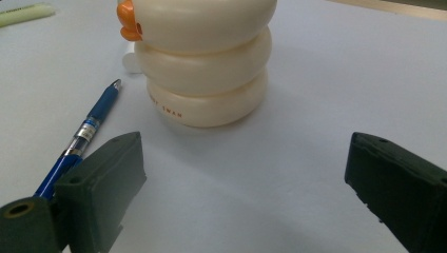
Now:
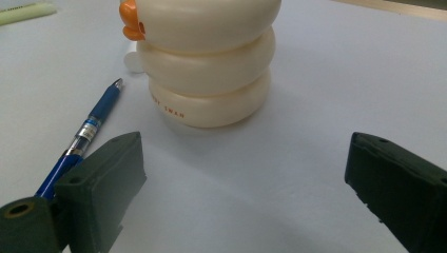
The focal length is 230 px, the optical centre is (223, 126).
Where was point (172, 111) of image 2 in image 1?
[170, 111]
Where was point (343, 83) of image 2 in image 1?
[340, 83]
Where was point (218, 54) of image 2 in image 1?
[215, 54]
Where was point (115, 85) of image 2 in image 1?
[113, 86]
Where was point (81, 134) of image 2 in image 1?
[80, 134]
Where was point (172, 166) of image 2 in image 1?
[170, 165]
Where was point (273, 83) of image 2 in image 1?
[271, 83]
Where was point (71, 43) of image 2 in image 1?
[69, 44]
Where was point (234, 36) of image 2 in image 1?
[230, 36]
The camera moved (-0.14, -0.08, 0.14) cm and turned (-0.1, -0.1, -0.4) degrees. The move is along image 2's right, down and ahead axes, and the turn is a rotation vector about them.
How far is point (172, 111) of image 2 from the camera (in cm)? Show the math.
Same point in image 1: (170, 111)
Lens distortion: small
Without the rotation = (170, 111) rotated by (0.1, 0.1, 0.4) degrees = (171, 110)
Disparity in x = 171 − 172 = -1 px, too small to triangulate
Estimated depth ≈ 16.8 cm
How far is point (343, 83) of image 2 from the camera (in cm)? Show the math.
Same point in image 1: (340, 83)
Lens distortion: small
Without the rotation = (340, 83) rotated by (0.1, 0.1, 0.4) degrees = (341, 83)
Disparity in x = 341 − 343 = -2 px, too small to triangulate
Estimated depth ≈ 21.3 cm
